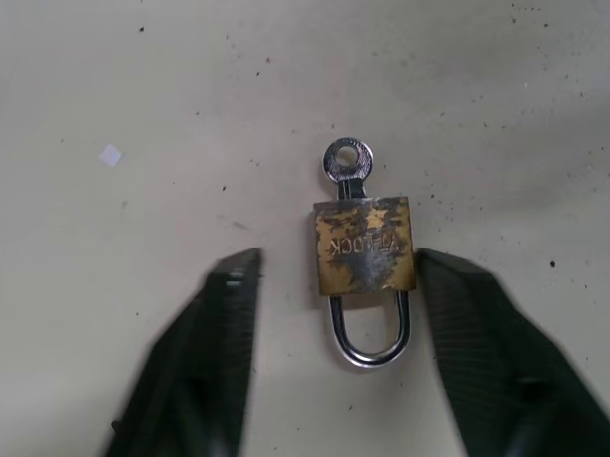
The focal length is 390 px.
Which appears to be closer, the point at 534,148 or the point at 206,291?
the point at 206,291

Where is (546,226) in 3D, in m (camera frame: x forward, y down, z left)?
(0.108, -0.001, -0.067)

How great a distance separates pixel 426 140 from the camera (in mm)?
110

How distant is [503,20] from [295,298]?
0.101m

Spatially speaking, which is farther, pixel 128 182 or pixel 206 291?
pixel 128 182

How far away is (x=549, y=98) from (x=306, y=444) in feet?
0.381

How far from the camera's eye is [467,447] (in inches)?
3.08

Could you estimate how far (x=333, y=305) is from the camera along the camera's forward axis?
0.102 m

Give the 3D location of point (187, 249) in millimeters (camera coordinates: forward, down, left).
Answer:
(108, 6, 33)

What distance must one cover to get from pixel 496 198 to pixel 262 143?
0.067m

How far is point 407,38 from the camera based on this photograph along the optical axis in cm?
11.4

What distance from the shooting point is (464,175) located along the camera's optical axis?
0.109 meters

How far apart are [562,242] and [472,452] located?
0.209ft

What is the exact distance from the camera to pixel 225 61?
11.4 cm

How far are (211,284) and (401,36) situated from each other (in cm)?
8.9

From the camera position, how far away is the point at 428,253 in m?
0.096

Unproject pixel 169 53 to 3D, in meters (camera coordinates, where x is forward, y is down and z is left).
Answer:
(0.115, -0.052, 0.040)

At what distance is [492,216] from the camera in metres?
0.108

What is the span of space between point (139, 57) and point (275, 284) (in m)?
0.078

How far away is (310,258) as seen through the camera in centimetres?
10.7

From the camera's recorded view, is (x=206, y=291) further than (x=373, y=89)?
No
